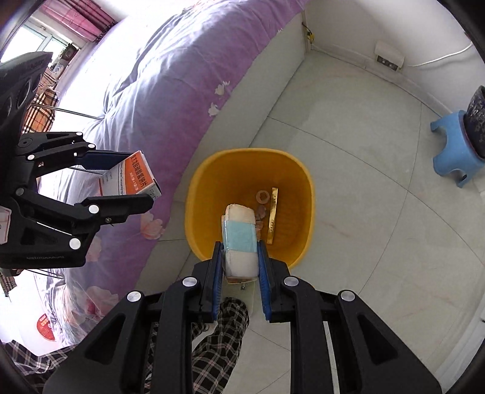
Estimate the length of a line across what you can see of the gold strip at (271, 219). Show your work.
Actual size ≈ 15.3 cm
Edges: (269, 244), (275, 187)
Apparent size = √((275 − 269)² + (244 − 187)²) = 57 px
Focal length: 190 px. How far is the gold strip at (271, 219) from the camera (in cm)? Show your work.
Distance from the camera = focal length × actual size / apparent size = 190 × 15.3 / 57 = 51.0 cm
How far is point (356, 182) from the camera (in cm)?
58.1
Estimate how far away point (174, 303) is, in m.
0.063
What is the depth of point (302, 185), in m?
0.327
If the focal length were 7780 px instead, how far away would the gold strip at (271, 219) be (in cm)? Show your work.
Distance from the camera = focal length × actual size / apparent size = 7780 × 15.3 / 57 = 2088.3 cm
